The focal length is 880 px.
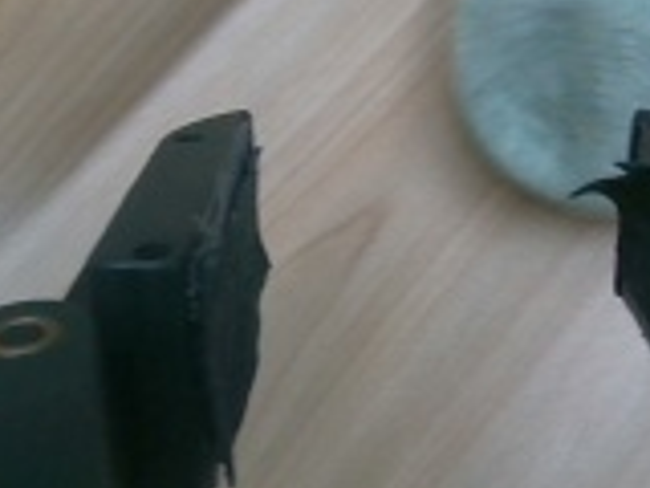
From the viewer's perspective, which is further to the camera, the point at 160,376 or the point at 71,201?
the point at 71,201

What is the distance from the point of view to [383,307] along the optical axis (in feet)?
0.544

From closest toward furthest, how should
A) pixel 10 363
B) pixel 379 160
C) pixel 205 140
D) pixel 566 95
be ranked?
pixel 10 363 < pixel 205 140 < pixel 566 95 < pixel 379 160

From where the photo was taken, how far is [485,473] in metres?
0.162

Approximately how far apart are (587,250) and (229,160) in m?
0.094

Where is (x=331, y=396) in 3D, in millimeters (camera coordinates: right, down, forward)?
(1, 28, 163)

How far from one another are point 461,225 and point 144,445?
3.85 inches

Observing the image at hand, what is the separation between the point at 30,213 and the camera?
0.545 ft

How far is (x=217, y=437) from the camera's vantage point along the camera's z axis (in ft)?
0.280

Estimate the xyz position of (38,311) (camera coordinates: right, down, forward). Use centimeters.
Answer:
(-2.5, 0.6, 7.9)

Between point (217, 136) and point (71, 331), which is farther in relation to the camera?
point (217, 136)

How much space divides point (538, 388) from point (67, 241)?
0.092m

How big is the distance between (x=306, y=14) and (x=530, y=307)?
72mm

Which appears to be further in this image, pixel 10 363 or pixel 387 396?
pixel 387 396

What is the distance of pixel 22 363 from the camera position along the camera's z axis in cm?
7.3

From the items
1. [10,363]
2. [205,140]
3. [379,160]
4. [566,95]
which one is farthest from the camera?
[379,160]

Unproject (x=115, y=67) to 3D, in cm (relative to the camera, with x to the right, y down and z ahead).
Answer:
(-4.0, -3.4, 17.1)

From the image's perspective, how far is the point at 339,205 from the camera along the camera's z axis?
169mm

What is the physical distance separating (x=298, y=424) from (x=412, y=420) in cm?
2.1

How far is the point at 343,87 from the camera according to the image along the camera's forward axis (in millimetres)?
172

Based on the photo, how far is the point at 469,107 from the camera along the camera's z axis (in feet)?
0.511

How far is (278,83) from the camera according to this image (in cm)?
17.2

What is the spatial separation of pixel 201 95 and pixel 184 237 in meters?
0.093
